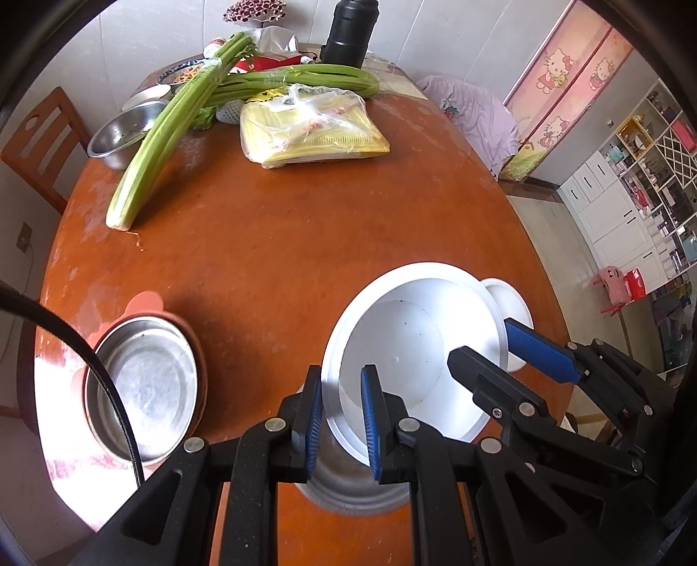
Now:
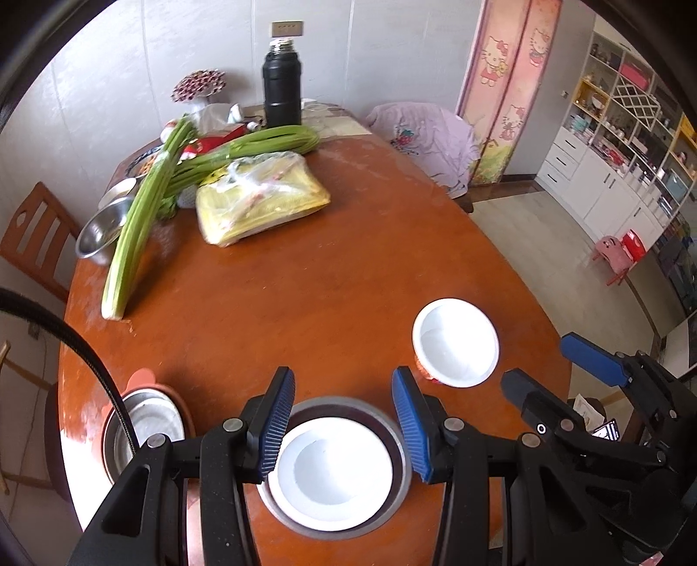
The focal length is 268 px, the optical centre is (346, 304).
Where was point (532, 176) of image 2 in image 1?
[555, 187]
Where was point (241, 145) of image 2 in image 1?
[300, 72]
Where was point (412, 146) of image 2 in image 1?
[455, 123]
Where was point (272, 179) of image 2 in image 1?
[333, 112]
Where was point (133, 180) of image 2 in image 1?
[167, 86]
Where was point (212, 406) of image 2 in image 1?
[229, 348]
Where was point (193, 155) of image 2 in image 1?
[243, 70]
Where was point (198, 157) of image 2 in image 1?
[251, 73]
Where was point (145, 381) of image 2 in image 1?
[150, 307]
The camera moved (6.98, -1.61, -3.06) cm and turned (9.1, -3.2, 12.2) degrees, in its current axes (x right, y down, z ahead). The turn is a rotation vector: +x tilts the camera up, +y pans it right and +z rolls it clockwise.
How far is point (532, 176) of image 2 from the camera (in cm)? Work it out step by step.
Match in image 1: (555, 187)
Lens distortion: too large to triangulate
Depth ≈ 214.9 cm
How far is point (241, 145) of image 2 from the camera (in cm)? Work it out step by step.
Match in image 1: (300, 72)
Lens distortion: too large to triangulate
Depth ≈ 44.4 cm
